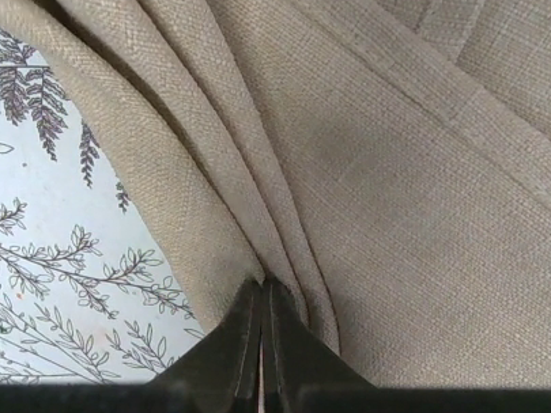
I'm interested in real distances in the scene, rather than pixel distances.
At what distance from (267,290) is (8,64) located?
0.095 m

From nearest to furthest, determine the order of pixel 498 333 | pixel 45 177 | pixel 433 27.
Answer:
pixel 433 27 → pixel 498 333 → pixel 45 177

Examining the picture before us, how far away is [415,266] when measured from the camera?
134 millimetres

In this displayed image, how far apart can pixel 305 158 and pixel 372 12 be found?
3.6 centimetres

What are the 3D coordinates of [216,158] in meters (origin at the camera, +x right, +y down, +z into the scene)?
(-0.014, -0.011, 0.127)

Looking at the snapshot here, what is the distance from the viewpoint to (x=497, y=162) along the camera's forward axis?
119 mm

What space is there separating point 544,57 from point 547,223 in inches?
1.44

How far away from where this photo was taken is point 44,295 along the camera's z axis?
0.605 feet

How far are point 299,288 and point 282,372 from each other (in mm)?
60

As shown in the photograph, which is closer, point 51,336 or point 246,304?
point 246,304

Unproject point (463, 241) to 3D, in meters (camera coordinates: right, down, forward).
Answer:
(0.045, 0.008, 0.129)

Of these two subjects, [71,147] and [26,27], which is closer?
[26,27]

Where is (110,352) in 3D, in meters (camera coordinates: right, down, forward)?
(-0.059, 0.052, 0.188)

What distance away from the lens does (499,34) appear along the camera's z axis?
11.2 centimetres

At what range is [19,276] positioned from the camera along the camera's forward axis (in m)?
0.183

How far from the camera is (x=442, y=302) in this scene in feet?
0.448

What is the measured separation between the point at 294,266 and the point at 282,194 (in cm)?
2.0

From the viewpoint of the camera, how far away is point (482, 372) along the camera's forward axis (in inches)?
5.57

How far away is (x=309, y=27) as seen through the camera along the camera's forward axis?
0.118 metres

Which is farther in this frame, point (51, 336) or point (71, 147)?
point (51, 336)

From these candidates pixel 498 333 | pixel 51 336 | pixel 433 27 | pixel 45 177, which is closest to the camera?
pixel 433 27

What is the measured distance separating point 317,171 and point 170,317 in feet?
0.246

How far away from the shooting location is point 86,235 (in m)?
0.167
